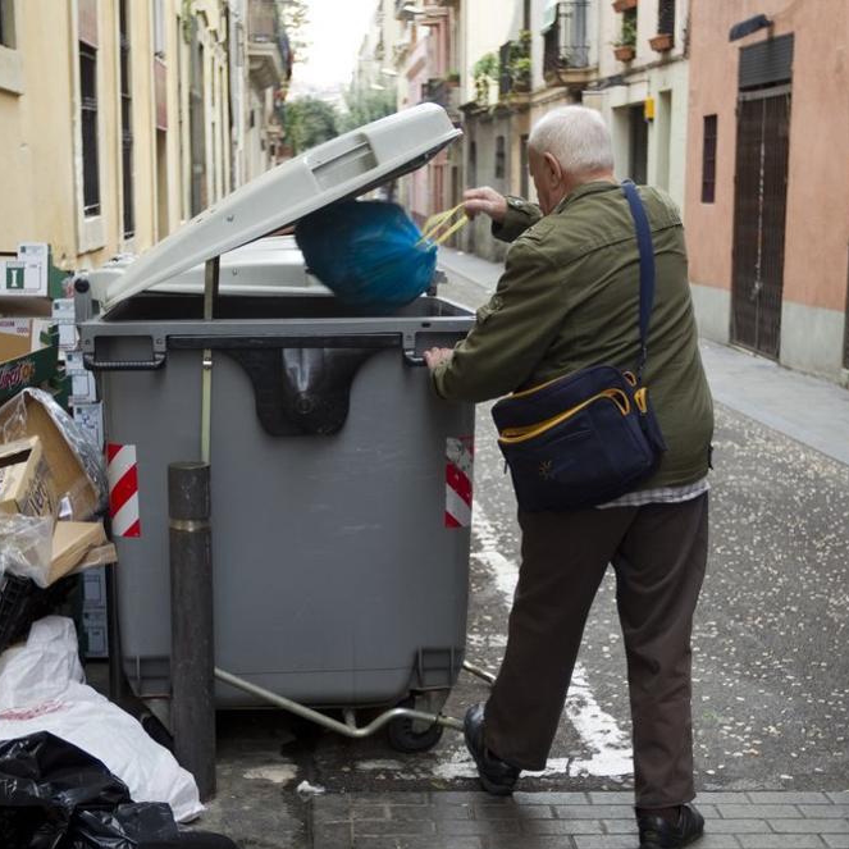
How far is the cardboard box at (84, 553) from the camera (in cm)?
481.2
